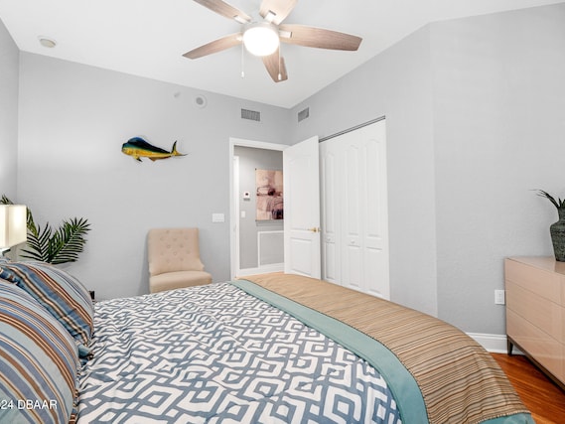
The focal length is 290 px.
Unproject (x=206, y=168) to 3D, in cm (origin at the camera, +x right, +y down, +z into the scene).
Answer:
(-94, -54, 368)

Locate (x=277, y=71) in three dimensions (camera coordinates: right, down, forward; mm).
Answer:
(-40, -1210, 2539)

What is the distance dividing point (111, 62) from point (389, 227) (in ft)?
10.7

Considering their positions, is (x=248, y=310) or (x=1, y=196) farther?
(x=1, y=196)

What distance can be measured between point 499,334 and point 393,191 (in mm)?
1444

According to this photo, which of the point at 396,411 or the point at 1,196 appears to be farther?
the point at 1,196

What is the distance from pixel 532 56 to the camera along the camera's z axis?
221cm

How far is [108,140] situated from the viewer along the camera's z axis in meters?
3.18

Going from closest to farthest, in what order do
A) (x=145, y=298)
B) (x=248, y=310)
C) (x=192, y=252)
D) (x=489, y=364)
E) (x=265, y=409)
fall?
(x=265, y=409) < (x=489, y=364) < (x=248, y=310) < (x=145, y=298) < (x=192, y=252)

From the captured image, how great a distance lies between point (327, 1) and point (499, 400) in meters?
2.56

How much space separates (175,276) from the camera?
299 cm

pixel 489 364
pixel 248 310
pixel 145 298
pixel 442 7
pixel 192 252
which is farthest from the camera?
pixel 192 252

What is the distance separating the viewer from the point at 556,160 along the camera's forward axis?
2.16 m

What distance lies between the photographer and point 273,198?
5673 millimetres

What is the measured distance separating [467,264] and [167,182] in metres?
3.15

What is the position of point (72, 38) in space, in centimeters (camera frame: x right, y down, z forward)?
(-184, -153, 266)

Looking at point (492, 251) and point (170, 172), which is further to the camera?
point (170, 172)

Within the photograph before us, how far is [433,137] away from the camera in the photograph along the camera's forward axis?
2383 millimetres

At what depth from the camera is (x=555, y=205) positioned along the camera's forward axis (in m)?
1.99

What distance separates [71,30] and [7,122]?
3.11 feet

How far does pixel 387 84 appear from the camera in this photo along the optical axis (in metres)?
2.81

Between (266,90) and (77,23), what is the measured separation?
6.31ft

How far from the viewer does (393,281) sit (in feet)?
9.09
